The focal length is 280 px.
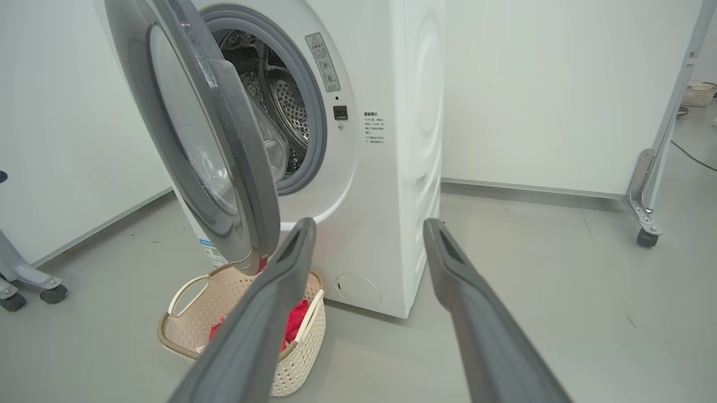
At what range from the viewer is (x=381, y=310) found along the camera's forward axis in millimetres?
589

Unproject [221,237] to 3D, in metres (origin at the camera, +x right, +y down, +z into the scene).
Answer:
(-0.225, 0.022, 0.451)

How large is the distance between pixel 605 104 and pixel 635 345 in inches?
22.45

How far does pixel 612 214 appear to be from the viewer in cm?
82.3

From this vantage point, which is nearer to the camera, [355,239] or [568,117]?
[355,239]

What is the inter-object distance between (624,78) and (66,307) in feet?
5.202

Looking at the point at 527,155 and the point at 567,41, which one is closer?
the point at 567,41

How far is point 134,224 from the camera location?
116.5 cm

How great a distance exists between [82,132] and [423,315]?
1.239 meters

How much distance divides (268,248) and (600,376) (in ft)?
1.914

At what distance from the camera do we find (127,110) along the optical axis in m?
1.012

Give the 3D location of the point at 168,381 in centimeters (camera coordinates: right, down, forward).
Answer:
(-37.6, 31.4, 53.2)

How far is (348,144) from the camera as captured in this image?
0.429 metres

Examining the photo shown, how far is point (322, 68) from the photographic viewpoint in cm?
38.7

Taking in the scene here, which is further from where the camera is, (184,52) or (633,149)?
(633,149)

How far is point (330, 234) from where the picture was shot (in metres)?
0.522

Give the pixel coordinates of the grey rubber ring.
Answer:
[320, 129]

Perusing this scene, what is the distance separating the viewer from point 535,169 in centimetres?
83.2
